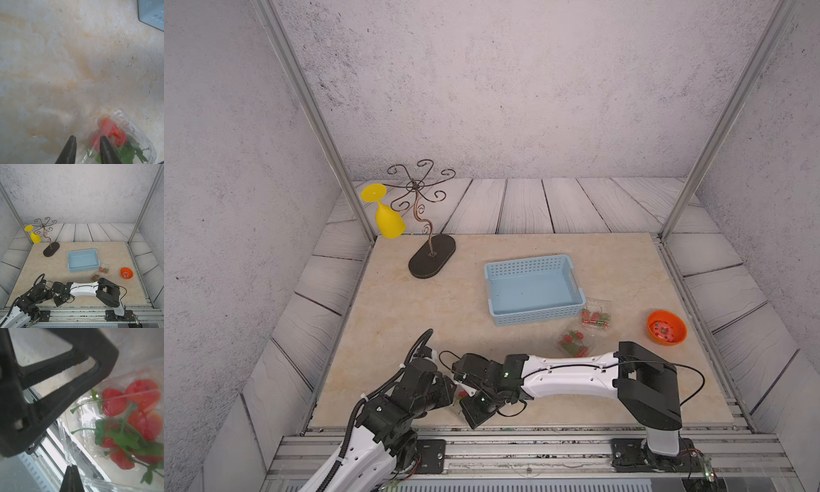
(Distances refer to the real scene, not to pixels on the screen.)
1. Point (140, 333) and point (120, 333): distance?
16 mm.
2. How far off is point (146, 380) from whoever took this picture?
89 mm.
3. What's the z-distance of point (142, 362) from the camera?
88 mm.
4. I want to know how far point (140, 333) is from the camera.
85 mm.
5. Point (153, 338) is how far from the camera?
83 mm.
